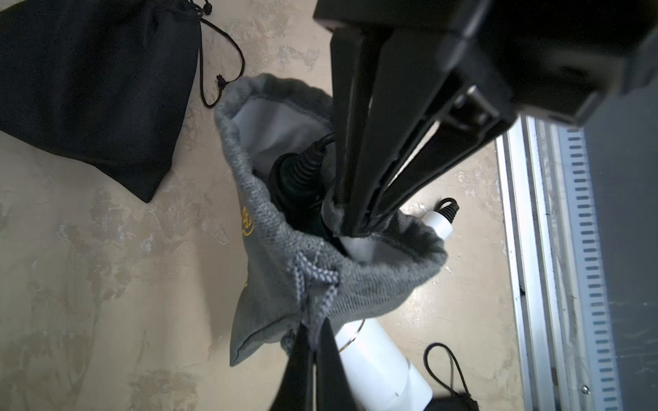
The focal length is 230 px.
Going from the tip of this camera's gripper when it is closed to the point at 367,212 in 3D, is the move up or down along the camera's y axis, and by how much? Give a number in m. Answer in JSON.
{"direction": "up", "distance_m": 0.045}

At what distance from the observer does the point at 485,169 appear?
12.24 inches

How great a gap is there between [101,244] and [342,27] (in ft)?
1.145

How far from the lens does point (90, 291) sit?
0.273m

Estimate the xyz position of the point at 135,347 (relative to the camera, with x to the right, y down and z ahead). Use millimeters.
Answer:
(-214, 163, 270)

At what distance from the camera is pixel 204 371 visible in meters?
0.272

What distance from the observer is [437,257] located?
0.358ft

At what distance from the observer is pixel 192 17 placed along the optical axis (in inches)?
9.99

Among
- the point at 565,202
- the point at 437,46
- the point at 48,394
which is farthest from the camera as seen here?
the point at 565,202

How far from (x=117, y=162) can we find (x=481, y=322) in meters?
0.470

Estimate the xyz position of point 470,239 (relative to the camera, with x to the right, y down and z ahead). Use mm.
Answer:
(200, 50, 302)

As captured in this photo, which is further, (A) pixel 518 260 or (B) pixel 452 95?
(A) pixel 518 260

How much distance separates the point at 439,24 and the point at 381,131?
0.031m

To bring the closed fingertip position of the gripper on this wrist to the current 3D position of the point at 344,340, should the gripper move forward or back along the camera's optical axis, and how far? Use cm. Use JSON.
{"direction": "forward", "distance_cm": 11.0}

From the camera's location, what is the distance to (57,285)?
0.271 meters

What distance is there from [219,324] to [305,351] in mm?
253

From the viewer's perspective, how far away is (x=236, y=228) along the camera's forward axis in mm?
287

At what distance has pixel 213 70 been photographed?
0.300m

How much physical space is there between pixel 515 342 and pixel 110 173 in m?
0.540

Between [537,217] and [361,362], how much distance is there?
11.78 inches

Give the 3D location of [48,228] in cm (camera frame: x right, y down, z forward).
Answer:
(-32.4, 3.3, 27.6)

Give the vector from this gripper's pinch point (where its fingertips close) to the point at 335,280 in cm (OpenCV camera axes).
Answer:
(0.7, -2.0, -0.2)

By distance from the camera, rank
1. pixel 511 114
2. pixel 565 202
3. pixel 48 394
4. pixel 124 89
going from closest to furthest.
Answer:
pixel 511 114 < pixel 124 89 < pixel 48 394 < pixel 565 202

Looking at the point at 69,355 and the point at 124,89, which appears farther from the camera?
the point at 69,355

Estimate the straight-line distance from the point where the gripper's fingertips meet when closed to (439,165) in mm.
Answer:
85

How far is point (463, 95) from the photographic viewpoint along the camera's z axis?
2.74 inches

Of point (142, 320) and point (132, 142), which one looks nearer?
point (132, 142)
